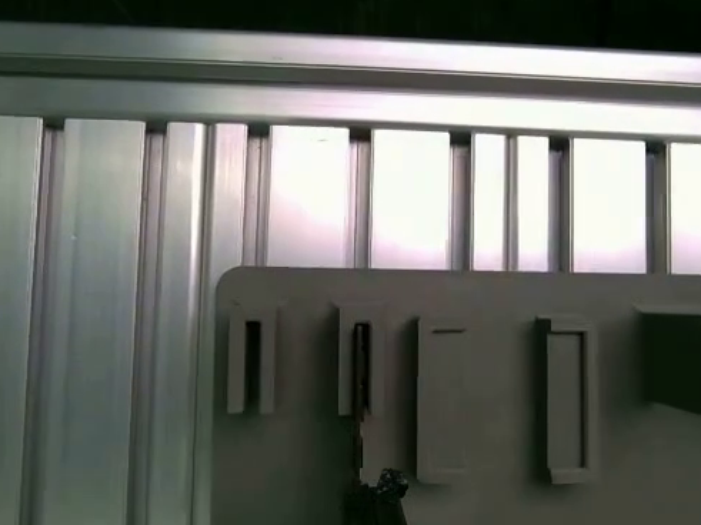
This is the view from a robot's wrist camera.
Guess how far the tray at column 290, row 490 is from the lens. About 204mm.
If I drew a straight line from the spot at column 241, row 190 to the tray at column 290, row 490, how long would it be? About 113mm.
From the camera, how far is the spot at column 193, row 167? About 215mm.
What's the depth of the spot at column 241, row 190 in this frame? About 216mm.
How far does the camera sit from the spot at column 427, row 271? About 212mm.
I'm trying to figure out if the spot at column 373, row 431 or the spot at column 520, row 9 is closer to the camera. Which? The spot at column 373, row 431.
